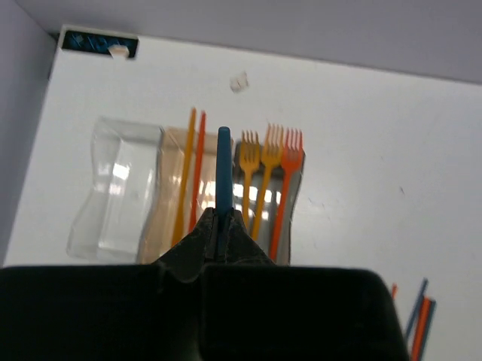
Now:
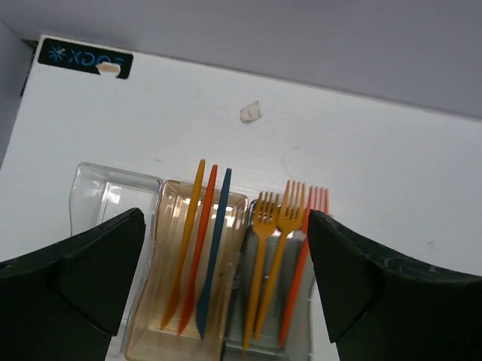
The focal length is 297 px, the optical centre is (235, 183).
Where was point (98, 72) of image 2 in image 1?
[110, 54]
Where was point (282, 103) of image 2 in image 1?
[265, 71]
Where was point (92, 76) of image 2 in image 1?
[105, 57]
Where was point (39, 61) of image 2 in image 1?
[62, 48]
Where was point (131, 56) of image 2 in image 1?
[137, 40]
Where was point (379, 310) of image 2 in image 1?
on the gripper
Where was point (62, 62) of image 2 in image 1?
[81, 48]
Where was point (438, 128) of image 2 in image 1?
[404, 86]
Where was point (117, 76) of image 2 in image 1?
[126, 56]
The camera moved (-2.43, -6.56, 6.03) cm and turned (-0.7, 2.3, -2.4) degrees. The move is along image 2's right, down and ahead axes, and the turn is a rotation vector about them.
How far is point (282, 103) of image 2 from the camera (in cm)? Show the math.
Match in image 1: (265, 71)
Lens distortion: small
Corrected for the turn = (265, 71) rotated by (0.7, -2.3, 2.4) degrees = (258, 68)
Disparity in y = 68 - 103 = -35 px
Pixels from centre = 68 - 183 = -115 px
Depth = (focal length * move down - pixels from centre * move ahead) / disparity = (297 * (-6.56) - (-115) * 6.03) / (-35) = (-1948.32 - (-693.45)) / (-35) = -1254.87 / (-35) = 35.9 cm
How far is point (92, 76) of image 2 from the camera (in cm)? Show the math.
Match in image 1: (105, 57)
Lens distortion: small
Corrected for the turn = (105, 57) rotated by (0.7, -2.3, 2.4) degrees = (95, 45)
Disparity in y = 45 - 76 = -31 px
Pixels from centre = 45 - 183 = -138 px
Depth = (focal length * move down - pixels from centre * move ahead) / disparity = (297 * (-6.56) - (-138) * 6.03) / (-31) = (-1948.32 - (-832.14)) / (-31) = -1116.18 / (-31) = 36.0 cm
